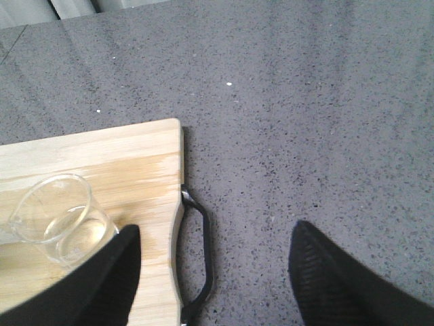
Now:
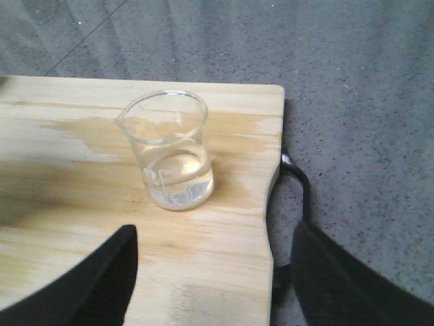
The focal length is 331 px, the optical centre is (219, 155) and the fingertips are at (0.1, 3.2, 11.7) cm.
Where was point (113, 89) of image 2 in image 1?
[16, 155]
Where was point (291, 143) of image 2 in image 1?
[193, 173]
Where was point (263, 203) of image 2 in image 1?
[168, 249]
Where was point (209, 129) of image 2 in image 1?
[114, 181]
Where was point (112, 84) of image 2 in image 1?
[14, 149]
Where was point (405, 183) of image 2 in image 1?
[287, 192]
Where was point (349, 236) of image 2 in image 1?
[245, 255]
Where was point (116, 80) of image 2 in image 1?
[18, 143]
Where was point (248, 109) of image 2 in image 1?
[149, 150]
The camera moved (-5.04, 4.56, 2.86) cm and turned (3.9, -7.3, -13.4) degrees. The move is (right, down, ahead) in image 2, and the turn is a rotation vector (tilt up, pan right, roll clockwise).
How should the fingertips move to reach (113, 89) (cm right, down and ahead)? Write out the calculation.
Same point in image 1: (16, 155)
Lens distortion: small
Without the rotation = (16, 155) rotated by (-3.9, 7.3, 13.4) degrees = (73, 137)
Shift in y = 137 - 89 = 48 px
Pixels from centre = 137 - 155 = -18 px
Depth = (focal length * move down - pixels from centre * move ahead) / shift = (331 * 4.56 - (-18) * 2.86) / 48 = (1509.36 - (-51.48)) / 48 = 1560.84 / 48 = 32.5 cm
Right of the camera = (x - centre x) * depth / focal length = (113 - 219) * 32.5 / 331 = -10.4 cm
Down from the camera = (y - centre y) * depth / focal length = (89 - 155) * 32.5 / 331 = -6.5 cm
Offset = (right, down, depth) - fingertips = (-10.4, -6.5, 32.5) - (0.1, 3.2, 11.7) = (-10.5, -9.7, 20.8) cm
Would closing now pinch that exact spot? no
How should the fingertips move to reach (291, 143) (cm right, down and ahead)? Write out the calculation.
Same point in image 1: (193, 173)
Lens distortion: small
Without the rotation = (193, 173) rotated by (-3.9, 7.3, 13.4) degrees = (229, 194)
Shift in x = 229 - 291 = -62 px
Pixels from centre = 229 - 219 = 10 px
Depth = (focal length * move right - pixels from centre * move ahead) / shift = (331 * (-5.04) - 10 * 2.86) / (-62) = (-1668.24 - 28.6) / (-62) = -1696.84 / (-62) = 27.4 cm
Right of the camera = (x - centre x) * depth / focal length = (291 - 219) * 27.4 / 331 = 6.0 cm
Down from the camera = (y - centre y) * depth / focal length = (143 - 155) * 27.4 / 331 = -1.0 cm
Offset = (right, down, depth) - fingertips = (6.0, -1.0, 27.4) - (0.1, 3.2, 11.7) = (5.9, -4.2, 15.7) cm
Would closing now pinch that exact spot? no
